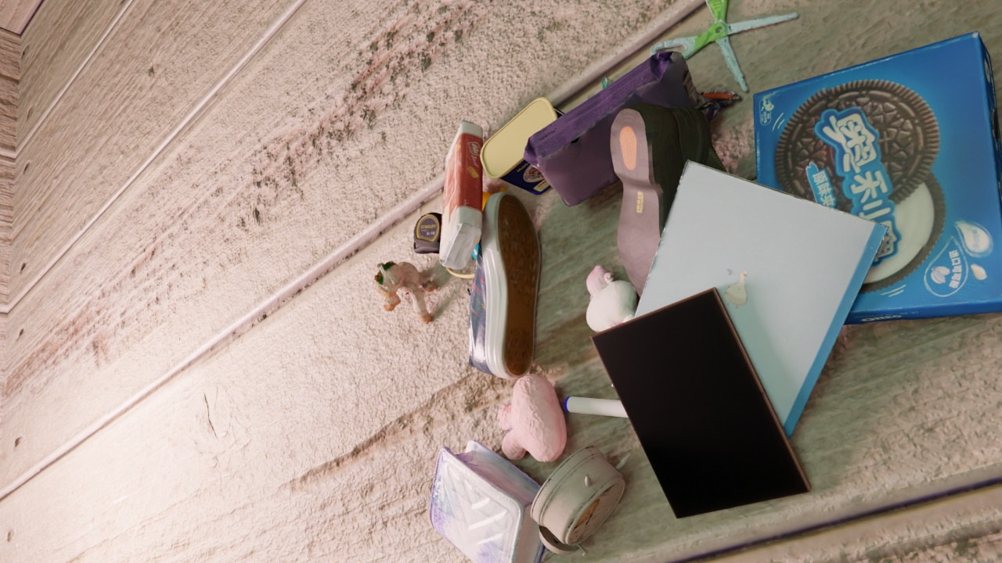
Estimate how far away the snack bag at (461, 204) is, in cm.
94.1
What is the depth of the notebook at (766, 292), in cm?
67.8
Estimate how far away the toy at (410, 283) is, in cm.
101.4
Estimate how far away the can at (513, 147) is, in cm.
89.8
